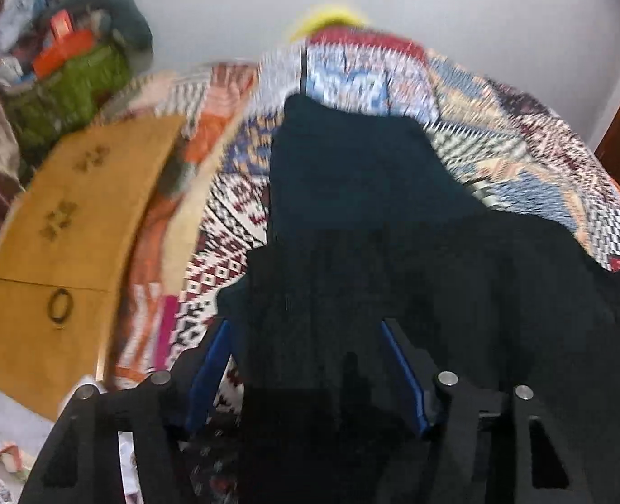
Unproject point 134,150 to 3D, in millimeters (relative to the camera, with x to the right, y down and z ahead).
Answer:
(-282, -164, 362)

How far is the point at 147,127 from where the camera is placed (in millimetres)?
400

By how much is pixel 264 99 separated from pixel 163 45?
1.096 meters

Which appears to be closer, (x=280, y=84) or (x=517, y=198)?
(x=517, y=198)

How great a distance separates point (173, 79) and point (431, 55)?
0.633m

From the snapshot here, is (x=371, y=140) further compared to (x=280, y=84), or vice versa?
(x=280, y=84)

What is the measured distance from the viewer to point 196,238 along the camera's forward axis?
24.0 cm

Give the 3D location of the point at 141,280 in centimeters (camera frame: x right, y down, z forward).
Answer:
(-20.1, 3.3, 28.7)

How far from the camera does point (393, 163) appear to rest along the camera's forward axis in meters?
0.293

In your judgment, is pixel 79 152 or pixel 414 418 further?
pixel 79 152

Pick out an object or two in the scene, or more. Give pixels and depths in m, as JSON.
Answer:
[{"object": "wooden lap table", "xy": [73, 232], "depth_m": 0.270}, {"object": "patchwork quilt", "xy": [507, 142], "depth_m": 0.343}]

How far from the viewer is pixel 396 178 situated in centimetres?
28.2

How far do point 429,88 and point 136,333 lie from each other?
55.2cm

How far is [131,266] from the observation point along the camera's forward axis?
0.286 meters

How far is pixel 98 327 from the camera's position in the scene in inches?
8.50

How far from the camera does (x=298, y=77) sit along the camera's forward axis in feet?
1.239

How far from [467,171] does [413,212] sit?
12.5cm

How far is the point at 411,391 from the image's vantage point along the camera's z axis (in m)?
0.073
